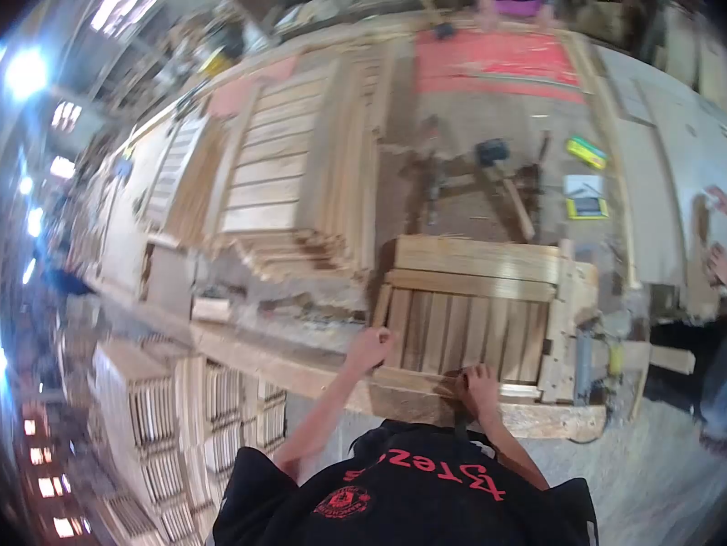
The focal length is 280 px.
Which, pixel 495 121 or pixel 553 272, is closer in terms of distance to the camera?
pixel 553 272

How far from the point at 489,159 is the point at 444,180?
147 millimetres

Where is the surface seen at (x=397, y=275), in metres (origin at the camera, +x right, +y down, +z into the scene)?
(0.088, 0.006, 0.723)

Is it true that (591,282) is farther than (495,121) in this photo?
No

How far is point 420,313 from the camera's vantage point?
0.708 metres

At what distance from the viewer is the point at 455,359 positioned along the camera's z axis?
0.656 metres

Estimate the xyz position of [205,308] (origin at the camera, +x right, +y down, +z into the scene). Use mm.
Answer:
(-627, 137, 976)

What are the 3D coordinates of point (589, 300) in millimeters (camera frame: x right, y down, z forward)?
(565, 68, 530)

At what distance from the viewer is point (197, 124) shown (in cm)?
78.9

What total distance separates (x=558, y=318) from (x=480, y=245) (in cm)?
27.7

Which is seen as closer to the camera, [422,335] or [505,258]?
[505,258]

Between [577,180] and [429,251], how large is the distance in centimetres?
48.6

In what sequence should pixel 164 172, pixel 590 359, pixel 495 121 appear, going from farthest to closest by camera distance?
pixel 164 172 → pixel 495 121 → pixel 590 359

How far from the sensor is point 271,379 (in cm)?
82.3

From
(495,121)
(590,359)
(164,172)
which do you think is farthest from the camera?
(164,172)

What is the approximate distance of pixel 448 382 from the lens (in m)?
0.643

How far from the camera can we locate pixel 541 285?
1.947 ft

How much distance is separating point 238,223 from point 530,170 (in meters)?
0.740

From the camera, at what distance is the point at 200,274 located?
107.3 centimetres

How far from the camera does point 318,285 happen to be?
0.862 m

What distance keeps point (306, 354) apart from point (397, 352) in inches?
11.10

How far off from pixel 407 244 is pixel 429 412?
17.10 inches

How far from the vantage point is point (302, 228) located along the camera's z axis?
1.504 feet
